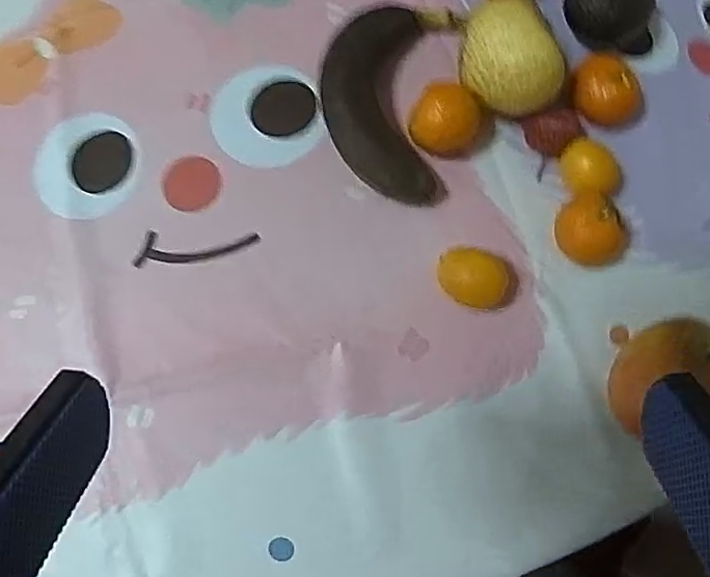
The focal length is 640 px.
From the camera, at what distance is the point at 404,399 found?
1.051 feet

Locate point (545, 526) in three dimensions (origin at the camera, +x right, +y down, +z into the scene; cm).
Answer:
(9.7, 12.6, 30.6)

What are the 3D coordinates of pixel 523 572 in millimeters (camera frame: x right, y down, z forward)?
(85, 149, 300)

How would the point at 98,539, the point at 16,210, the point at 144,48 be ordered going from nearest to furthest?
1. the point at 98,539
2. the point at 16,210
3. the point at 144,48

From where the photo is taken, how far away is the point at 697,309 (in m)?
0.341

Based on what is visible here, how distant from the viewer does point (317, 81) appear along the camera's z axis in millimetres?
365

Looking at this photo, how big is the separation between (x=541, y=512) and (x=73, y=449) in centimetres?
26.8

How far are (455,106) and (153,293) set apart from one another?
0.188m

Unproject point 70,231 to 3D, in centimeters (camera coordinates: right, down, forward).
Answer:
(-15.9, -2.8, 33.2)

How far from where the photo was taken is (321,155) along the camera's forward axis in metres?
0.352

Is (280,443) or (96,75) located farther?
(96,75)

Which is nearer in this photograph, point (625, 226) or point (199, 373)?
point (199, 373)

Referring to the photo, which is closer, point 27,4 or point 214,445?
point 214,445

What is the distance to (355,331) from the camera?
0.328 meters

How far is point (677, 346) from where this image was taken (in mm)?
282

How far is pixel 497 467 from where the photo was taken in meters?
0.313

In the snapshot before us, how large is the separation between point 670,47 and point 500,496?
323 mm

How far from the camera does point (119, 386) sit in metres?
0.313

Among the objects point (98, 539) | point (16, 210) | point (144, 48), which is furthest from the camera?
point (144, 48)

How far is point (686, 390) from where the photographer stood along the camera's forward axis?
10.0cm

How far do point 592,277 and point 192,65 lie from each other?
267mm

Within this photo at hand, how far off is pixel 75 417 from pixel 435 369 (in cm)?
24.2

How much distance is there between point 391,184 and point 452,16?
13.1 cm
